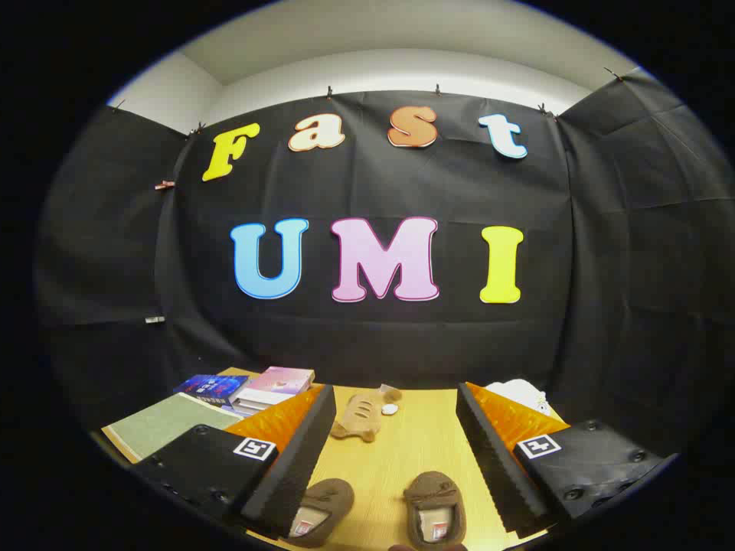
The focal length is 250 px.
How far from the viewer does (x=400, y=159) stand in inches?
32.30

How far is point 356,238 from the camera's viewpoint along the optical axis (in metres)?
0.836

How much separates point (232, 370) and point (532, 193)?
58.46 inches

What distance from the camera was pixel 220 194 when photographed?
0.904 meters

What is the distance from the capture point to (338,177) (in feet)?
2.770

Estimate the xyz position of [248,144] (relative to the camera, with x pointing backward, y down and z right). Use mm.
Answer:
(-890, -673, -557)

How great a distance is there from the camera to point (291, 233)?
86.3cm

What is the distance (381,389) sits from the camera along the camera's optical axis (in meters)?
0.619

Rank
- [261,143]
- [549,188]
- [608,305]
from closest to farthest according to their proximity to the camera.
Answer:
1. [608,305]
2. [549,188]
3. [261,143]

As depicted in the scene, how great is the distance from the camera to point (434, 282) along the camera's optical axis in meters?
0.810

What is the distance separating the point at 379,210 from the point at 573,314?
876mm

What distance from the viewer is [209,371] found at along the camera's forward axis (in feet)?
3.127

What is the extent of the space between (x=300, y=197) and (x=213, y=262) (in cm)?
48.0

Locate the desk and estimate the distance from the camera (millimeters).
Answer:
(401, 448), 420 millimeters

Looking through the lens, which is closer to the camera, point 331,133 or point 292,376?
point 292,376

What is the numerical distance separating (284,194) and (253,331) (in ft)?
1.998

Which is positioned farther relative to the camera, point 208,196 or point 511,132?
point 208,196

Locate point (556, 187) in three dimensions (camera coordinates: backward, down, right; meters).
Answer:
(-0.749, -0.432, 0.748)
